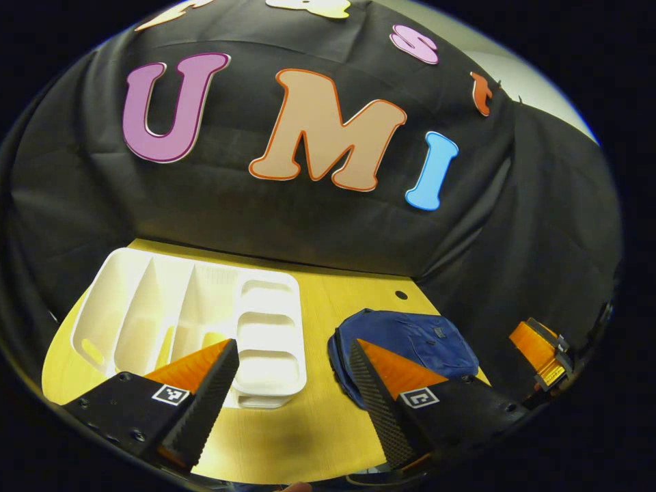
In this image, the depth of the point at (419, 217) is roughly 64.4 centimetres.
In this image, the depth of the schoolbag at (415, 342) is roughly 44.2 centimetres.
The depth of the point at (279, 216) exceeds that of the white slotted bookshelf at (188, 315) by 23.3 centimetres.
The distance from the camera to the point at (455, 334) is 49.6 centimetres.
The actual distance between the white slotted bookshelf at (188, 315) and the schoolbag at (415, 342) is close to 48.5 centimetres.
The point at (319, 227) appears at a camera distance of 58.1 centimetres.
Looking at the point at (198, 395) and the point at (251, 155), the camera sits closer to the point at (198, 395).
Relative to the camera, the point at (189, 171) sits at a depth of 40.0 centimetres.
